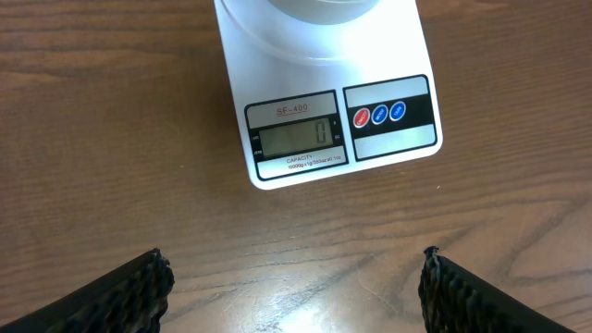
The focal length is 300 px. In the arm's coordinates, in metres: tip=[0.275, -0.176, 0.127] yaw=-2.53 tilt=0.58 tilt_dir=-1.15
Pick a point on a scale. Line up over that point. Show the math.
Scale: at (331, 81)
Going straight down, the gripper lands at: (275, 231)
Error right in the image ≈ 0.038 m
Error up in the image ≈ 0.109 m
Image right, in the arm's axes = (cos(yaw), sin(yaw)) = (cos(-2.53), sin(-2.53)) = (-0.819, -0.574)
Image up, in the arm's axes = (-sin(yaw), cos(yaw)) = (0.574, -0.819)
Move = error right * image right + error up * image up = 0.038 * (-0.819, -0.574) + 0.109 * (0.574, -0.819) = (0.031, -0.111) m
New position = tip + move = (0.275, -0.176) + (0.031, -0.111) = (0.306, -0.287) m
Distance to move = sqrt(0.031^2 + (-0.111)^2) = 0.115 m
Lined up before the move (within 0.02 m)? 0.115 >= 0.02, so no
